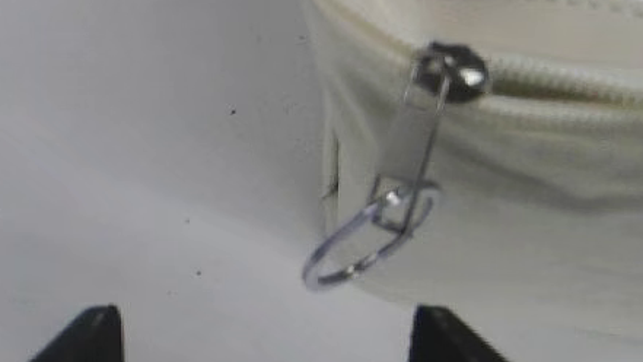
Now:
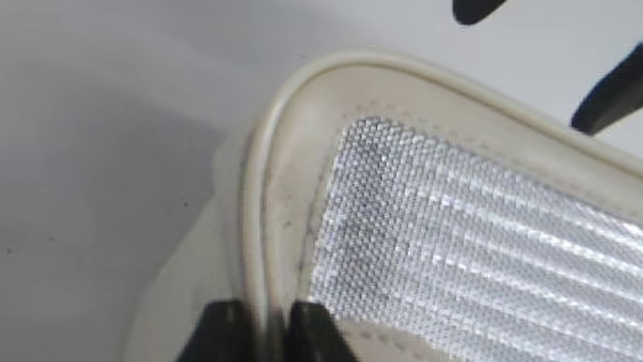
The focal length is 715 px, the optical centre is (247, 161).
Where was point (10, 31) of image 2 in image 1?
out of view
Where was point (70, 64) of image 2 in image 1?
out of view
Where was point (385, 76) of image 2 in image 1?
out of view
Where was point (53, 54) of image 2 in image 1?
out of view
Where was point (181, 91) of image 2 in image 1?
out of view
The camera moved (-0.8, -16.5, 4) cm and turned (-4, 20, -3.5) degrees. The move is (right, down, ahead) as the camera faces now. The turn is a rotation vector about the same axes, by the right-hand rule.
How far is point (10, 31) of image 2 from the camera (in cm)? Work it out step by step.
Match in image 1: out of view, so can't triangulate
Estimated depth ≈ 28.7 cm
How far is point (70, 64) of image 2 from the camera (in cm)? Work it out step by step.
Match in image 1: out of view, so can't triangulate
Estimated depth ≈ 28.9 cm
